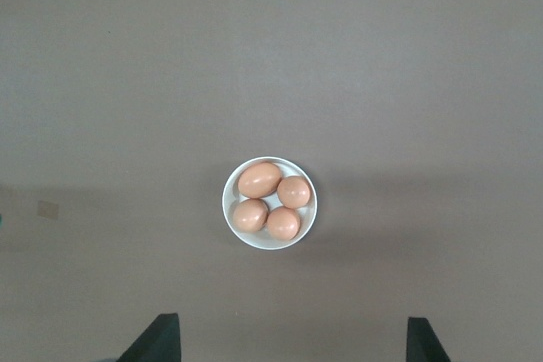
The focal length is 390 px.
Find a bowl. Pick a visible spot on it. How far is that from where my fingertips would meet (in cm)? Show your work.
Where the fingertips would meet: at (296, 325), depth ≈ 16.4 cm
Bowl: at (261, 240), depth ≈ 50.1 cm
Ahead = object depth − fingertip depth = 50.1 − 16.4 = 33.7 cm
Right of the fingertips ≈ -6.8 cm
Down from the fingertips ≈ 1.3 cm
Distance = √(ahead² + right² + down²) = √(33.7² + (-6.8)² + 1.3²) = 34.4 cm
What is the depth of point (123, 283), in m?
0.56
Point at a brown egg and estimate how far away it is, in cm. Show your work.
Pixel: (283, 222)
Edges: (283, 207), (283, 240)
Apparent span = 240 − 207 = 33 px
Physical span ≈ 4.2 cm
Distance from the camera = focal length × physical span / apparent span = 390 × 4.2 / 33 = 49.6 cm
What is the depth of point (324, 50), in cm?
50.0
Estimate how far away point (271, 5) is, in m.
0.49
